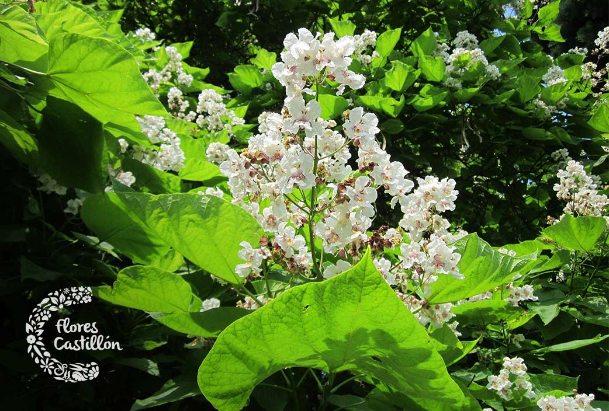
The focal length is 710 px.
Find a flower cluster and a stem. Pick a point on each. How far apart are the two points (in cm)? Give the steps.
Flower cluster: pixel (335, 190), depth ≈ 69.1 cm
Stem: pixel (314, 203), depth ≈ 71.9 cm
Gap across the image ≈ 2.3 cm
Depth gap = 71.9 − 69.1 = 2.8 cm
Straight-line distance = √(gap across the image² + depth gap²) = √(2.3² + 2.8²) = 3.6 cm
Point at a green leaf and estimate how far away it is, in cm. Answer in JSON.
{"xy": [198, 228], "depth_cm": 71.7}
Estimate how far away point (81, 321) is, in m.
0.85
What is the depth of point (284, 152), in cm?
69.6
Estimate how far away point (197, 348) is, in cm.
80.3
